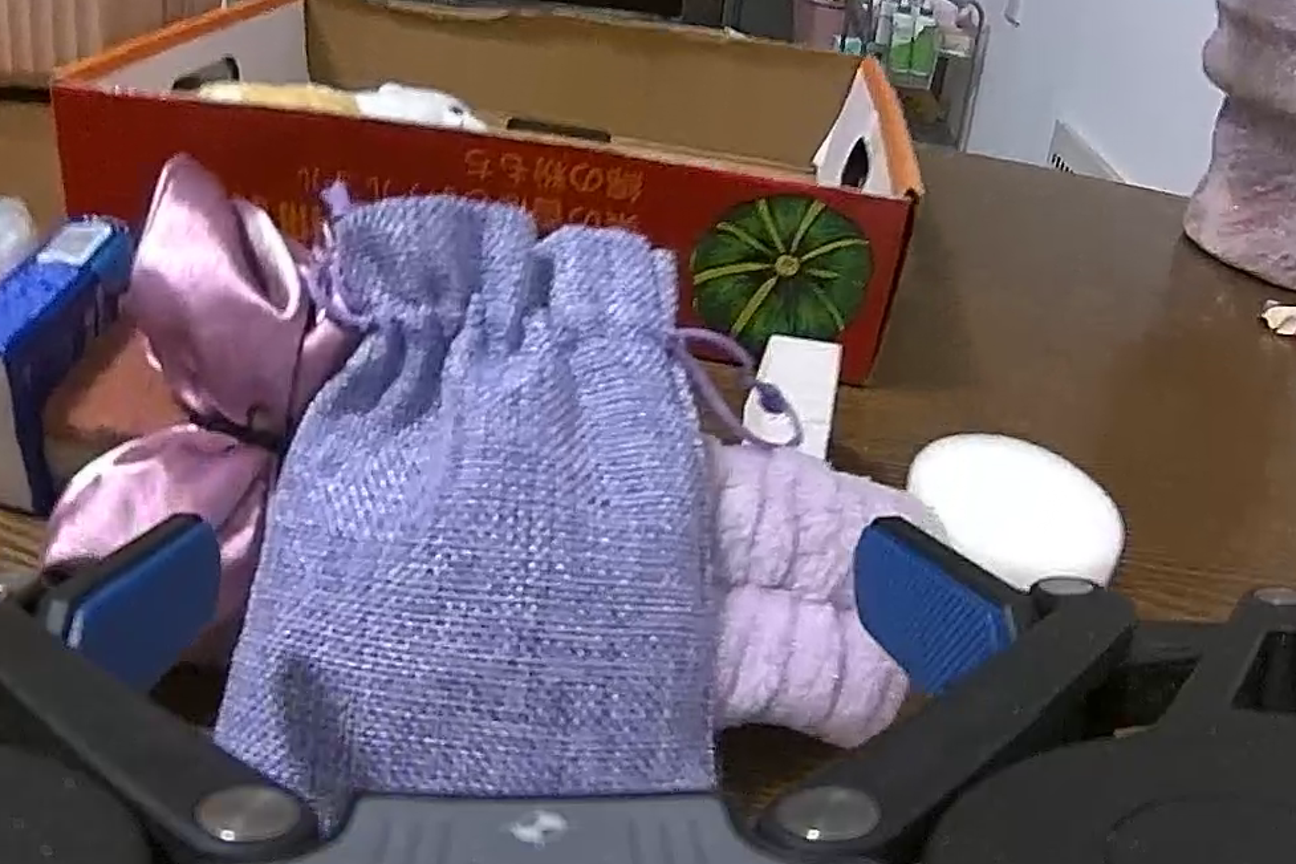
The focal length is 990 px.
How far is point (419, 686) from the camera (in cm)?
14.6
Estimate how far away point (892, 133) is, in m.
0.355
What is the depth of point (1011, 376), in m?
0.335
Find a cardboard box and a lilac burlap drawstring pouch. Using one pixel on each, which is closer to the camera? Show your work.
Cardboard box: at (816, 235), depth ≈ 29.8 cm
Lilac burlap drawstring pouch: at (484, 595), depth ≈ 15.3 cm
Comparison: 15.3 < 29.8
Answer: lilac burlap drawstring pouch
